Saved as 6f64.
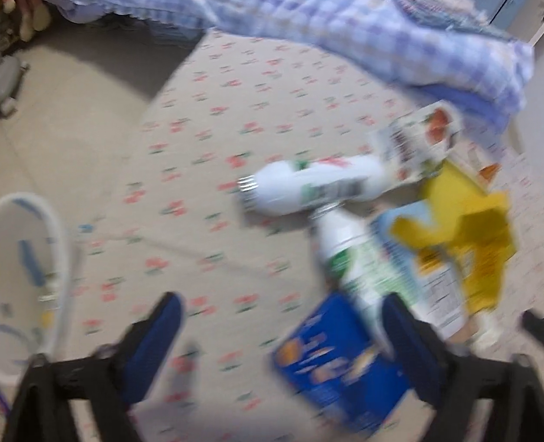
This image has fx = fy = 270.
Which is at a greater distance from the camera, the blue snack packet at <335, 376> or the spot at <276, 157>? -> the spot at <276, 157>
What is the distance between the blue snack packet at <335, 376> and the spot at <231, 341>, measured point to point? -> 69 mm
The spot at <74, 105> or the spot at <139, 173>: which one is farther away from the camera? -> the spot at <74, 105>
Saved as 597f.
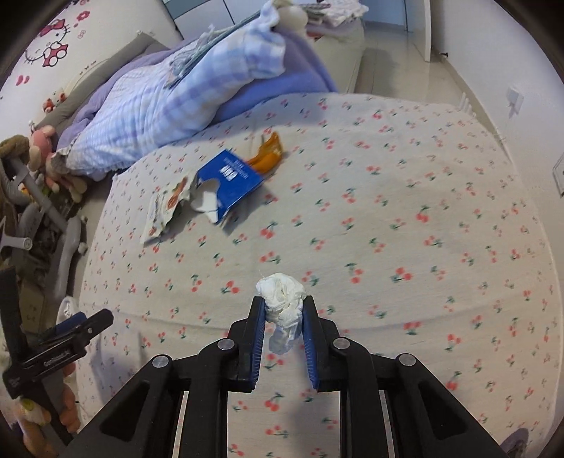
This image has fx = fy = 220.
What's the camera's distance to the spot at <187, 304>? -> 197 mm
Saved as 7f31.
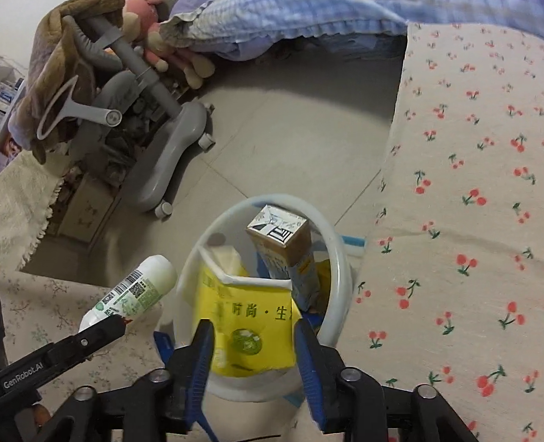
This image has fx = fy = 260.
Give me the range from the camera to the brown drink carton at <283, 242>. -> 207 mm
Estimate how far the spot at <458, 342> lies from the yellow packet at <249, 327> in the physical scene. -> 111 mm
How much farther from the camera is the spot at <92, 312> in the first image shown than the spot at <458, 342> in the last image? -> 50 mm
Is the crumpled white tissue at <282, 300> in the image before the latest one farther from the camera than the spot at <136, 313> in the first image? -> no
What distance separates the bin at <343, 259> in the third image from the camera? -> 170 mm
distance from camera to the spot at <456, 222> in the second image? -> 163 mm
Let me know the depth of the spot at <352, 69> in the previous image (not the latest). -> 759 mm
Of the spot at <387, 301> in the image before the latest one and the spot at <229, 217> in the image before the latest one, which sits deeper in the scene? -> the spot at <229, 217> in the image before the latest one
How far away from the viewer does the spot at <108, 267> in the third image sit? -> 1118 mm
